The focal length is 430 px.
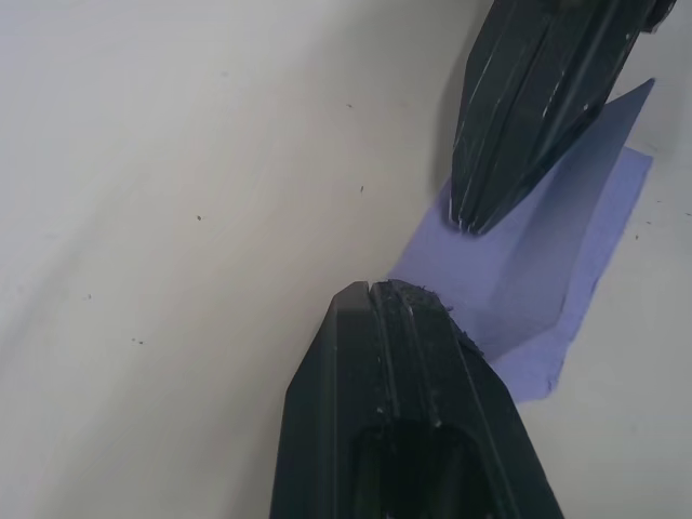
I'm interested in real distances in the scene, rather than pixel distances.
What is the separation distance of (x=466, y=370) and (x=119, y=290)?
85 millimetres

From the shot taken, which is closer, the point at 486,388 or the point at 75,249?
the point at 486,388

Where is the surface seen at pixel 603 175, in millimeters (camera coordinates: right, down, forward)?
(64, -21, 104)

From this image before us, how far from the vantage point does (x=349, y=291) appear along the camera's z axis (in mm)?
89

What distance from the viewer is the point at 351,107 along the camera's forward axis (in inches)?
4.86

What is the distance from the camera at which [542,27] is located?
0.088m

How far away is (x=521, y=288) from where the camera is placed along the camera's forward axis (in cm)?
9.7

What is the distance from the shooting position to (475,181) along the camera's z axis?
0.315 feet

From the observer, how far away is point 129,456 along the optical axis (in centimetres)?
8.8

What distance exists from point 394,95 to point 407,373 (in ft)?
0.297

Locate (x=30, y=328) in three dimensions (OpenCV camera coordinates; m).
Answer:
(-0.076, 0.017, 0.101)

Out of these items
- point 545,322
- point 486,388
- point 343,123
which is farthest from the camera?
point 343,123

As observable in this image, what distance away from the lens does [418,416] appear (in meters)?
0.056

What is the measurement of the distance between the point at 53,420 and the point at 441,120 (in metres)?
0.121

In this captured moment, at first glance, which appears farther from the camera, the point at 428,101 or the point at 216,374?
the point at 428,101

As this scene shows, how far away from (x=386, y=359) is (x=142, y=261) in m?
0.073

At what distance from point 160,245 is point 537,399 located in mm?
96

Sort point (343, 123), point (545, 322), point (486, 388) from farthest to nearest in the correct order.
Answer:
point (343, 123)
point (545, 322)
point (486, 388)

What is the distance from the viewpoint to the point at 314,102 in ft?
0.412

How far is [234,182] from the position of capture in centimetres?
11.5

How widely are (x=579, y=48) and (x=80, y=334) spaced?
0.126 metres

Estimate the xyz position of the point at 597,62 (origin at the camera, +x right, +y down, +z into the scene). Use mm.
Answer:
(51, -40, 85)

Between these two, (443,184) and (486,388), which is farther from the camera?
(443,184)
